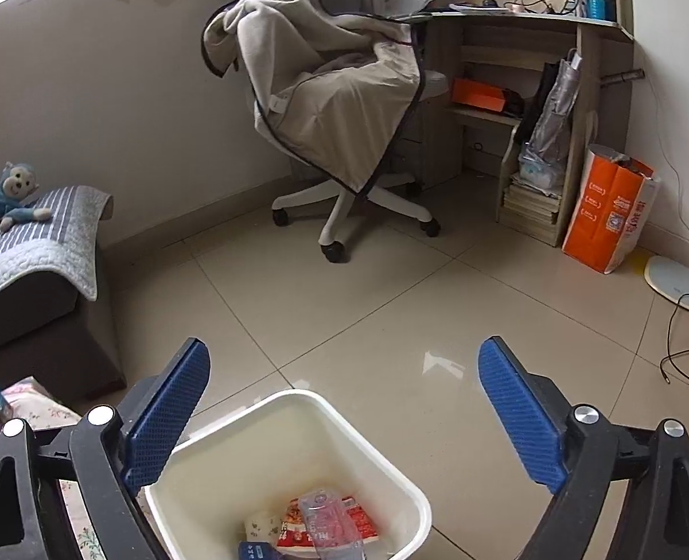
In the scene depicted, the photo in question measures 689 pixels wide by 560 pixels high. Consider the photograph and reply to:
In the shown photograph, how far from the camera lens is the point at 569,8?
733mm

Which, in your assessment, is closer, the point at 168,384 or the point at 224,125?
the point at 168,384

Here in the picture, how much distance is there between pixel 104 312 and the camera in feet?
2.45

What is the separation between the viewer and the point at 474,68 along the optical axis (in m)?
1.20

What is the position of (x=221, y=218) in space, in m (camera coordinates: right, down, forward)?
(-0.469, -0.227, 1.281)

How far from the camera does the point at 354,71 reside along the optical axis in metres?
0.72

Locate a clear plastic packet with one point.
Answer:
(334,532)

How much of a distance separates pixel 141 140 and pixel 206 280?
1.724 ft

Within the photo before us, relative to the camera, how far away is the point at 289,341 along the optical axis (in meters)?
0.79

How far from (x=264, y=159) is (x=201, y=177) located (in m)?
0.26

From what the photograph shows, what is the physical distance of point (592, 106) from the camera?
30.31 inches

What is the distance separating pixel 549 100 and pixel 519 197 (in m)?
0.35

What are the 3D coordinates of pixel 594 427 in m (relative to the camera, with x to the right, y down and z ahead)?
(0.057, 0.036, 0.061)

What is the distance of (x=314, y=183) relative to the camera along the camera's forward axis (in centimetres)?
136.7

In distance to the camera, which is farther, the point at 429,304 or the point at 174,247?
the point at 174,247

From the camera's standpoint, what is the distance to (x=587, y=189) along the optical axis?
802mm

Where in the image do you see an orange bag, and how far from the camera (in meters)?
[607,211], 0.766 meters

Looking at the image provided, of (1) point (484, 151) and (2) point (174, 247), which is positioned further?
(1) point (484, 151)

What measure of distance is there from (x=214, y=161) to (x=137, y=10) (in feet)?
2.08
